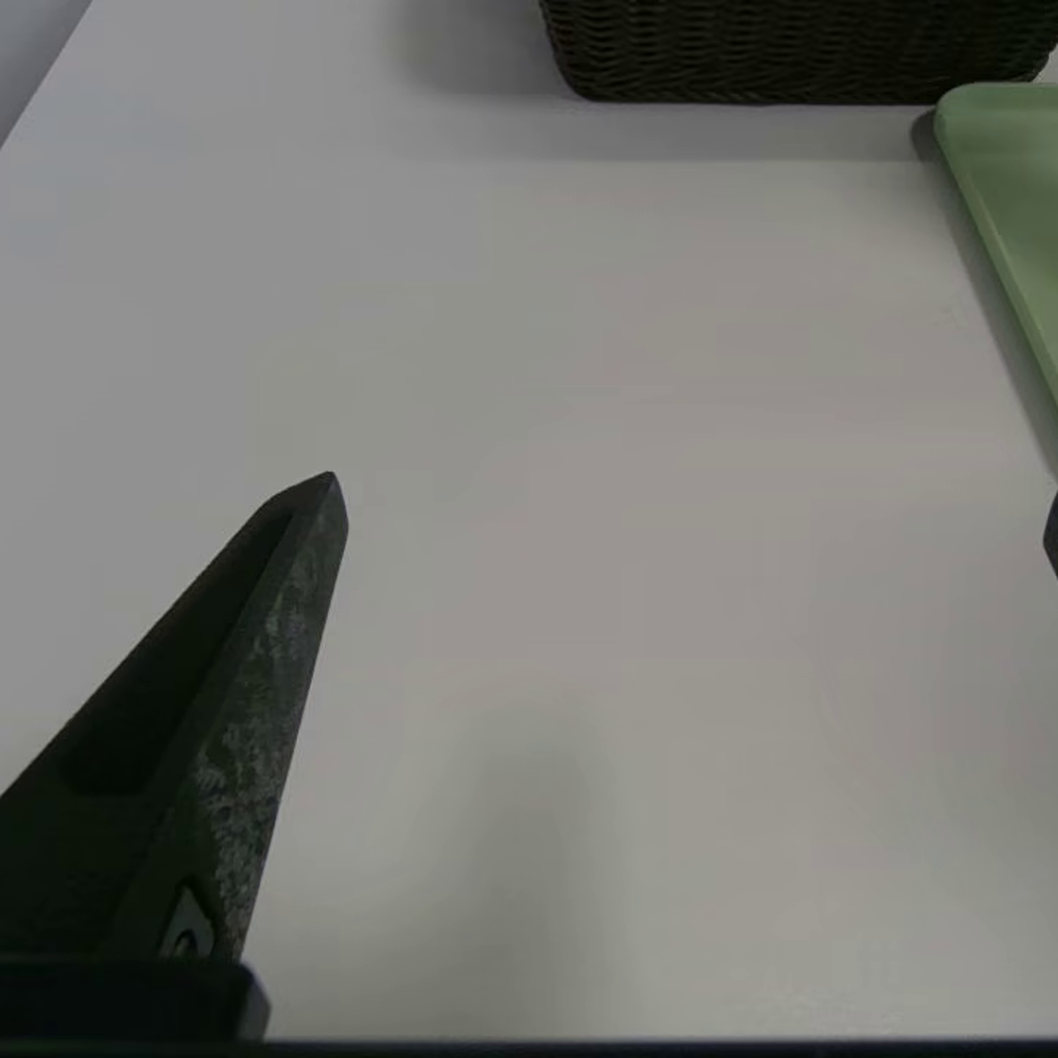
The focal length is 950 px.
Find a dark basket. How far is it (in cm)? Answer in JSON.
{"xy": [644, 49], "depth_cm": 43.0}
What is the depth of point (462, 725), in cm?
26.2
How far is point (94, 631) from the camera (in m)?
0.276
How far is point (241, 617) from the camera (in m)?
0.095
